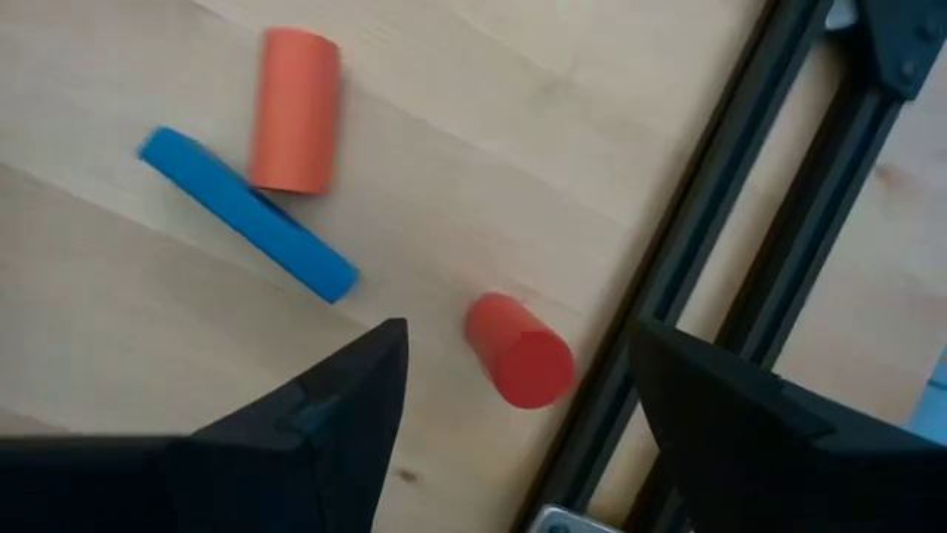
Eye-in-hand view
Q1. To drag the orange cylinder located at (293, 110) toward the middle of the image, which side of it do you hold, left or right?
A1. Right.

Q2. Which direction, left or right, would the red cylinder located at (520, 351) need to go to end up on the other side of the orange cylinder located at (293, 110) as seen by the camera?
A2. Left.

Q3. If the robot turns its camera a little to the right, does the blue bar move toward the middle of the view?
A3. No.

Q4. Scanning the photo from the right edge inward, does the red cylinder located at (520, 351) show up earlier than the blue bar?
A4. Yes.

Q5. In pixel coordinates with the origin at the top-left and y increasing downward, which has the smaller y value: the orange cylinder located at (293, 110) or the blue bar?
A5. The orange cylinder.

